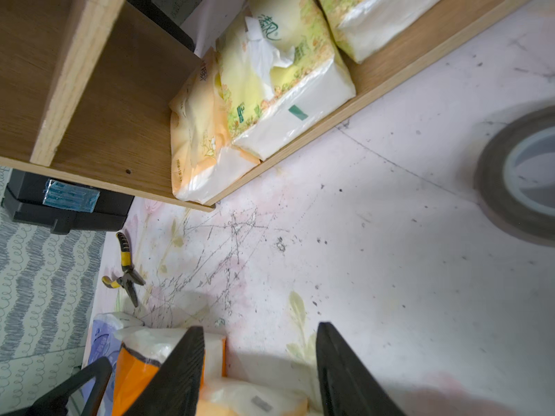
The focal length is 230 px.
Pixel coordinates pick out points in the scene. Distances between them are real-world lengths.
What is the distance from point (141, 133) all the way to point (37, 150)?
3.96 inches

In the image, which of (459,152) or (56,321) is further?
(56,321)

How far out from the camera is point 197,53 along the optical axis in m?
0.40

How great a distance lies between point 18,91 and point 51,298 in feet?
1.74

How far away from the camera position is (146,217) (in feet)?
1.36

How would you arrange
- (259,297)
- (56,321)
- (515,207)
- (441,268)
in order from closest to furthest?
(515,207) < (441,268) < (259,297) < (56,321)

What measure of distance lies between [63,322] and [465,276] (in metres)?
0.73

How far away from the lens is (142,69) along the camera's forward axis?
268 mm

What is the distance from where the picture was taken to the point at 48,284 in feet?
1.59

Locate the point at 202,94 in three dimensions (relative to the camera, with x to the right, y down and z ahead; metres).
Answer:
(-0.076, -0.107, 0.227)

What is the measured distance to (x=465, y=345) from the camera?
0.14m

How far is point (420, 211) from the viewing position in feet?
0.52

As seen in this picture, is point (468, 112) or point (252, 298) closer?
point (468, 112)

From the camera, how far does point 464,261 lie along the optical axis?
0.14 m

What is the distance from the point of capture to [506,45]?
5.85 inches

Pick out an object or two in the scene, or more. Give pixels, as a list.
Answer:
- grey tape roll (540, 173)

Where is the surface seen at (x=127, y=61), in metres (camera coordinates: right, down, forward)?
(-0.175, -0.159, 0.253)

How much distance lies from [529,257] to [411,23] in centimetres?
14.5
